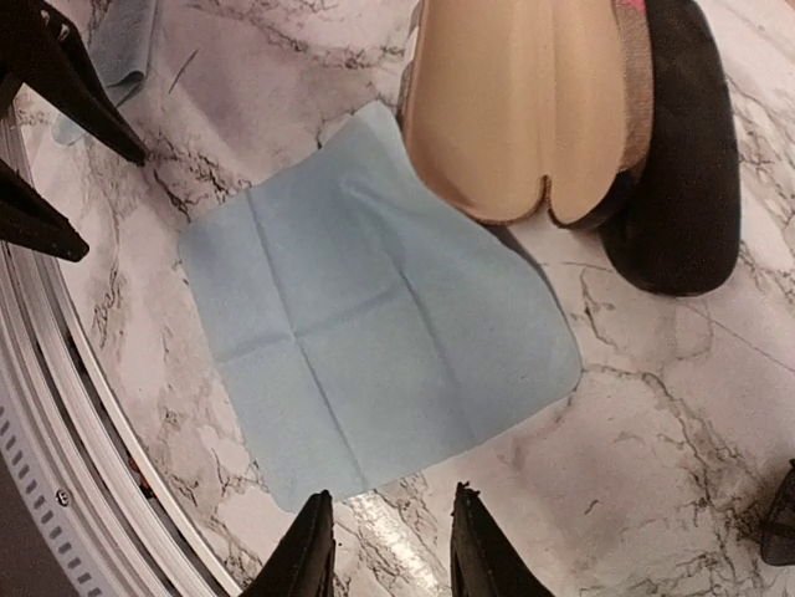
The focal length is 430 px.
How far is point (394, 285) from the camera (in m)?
0.167
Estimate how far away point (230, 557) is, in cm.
16.3
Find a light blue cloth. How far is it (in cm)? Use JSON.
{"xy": [381, 338], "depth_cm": 16.5}
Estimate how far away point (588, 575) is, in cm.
14.4
